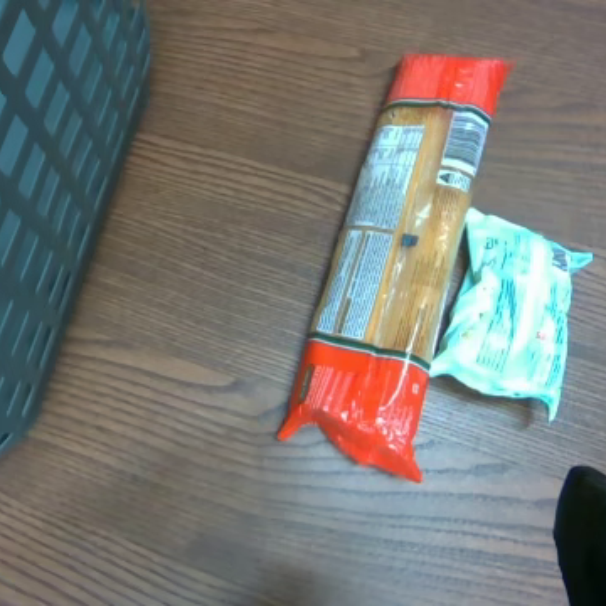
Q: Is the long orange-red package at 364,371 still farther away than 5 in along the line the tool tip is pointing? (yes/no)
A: yes
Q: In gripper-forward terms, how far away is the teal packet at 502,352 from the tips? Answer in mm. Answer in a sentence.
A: Moving straight along its axis, the tool tip reaches the level of the teal packet at 502,352 after 217 mm.
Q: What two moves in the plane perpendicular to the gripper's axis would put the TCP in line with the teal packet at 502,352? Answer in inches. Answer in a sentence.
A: To line the gripper up with the teal packet at 502,352 in its own frame, it should move 5.8 in to the right and 4.0 in down.
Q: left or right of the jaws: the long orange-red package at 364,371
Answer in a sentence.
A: The side of the gripper that the long orange-red package at 364,371 is on is the right.
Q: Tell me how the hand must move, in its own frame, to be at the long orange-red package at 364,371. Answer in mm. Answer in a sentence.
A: The hand-frame displacement from the fingertips to the long orange-red package at 364,371 is 63 mm to the right, 109 mm down and 207 mm forward.
